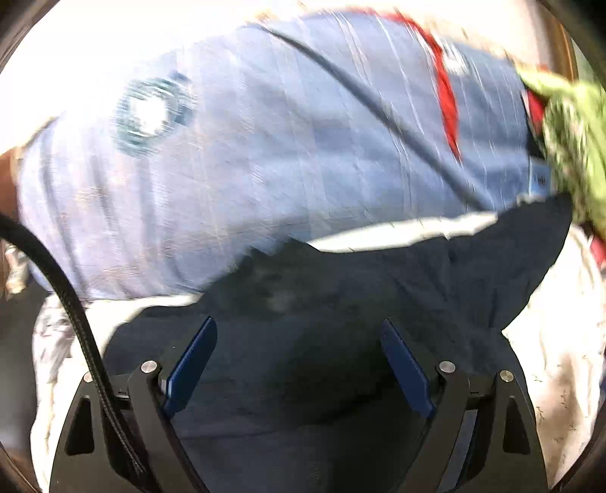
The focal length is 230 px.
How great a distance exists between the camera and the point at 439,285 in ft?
0.745

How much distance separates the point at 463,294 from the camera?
0.726 ft

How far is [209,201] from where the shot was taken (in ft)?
1.069

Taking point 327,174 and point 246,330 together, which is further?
point 327,174

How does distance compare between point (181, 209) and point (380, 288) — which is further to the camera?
point (181, 209)

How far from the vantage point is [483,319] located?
192 mm

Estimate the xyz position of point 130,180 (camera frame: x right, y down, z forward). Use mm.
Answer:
(-275, -123, 296)

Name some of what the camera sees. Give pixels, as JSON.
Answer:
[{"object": "black cable", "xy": [75, 314]}]

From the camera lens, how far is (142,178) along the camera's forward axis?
0.299 metres

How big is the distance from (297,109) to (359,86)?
4.17 inches

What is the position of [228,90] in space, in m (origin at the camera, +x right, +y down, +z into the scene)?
(-0.104, -0.246, 0.274)

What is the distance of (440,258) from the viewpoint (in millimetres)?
232

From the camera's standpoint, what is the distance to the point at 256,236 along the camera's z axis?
1.139 feet

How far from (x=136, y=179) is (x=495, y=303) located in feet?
1.755

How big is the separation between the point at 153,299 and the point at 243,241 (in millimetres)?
211

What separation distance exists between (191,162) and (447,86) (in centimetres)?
46.8

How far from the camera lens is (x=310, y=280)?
11.24 inches
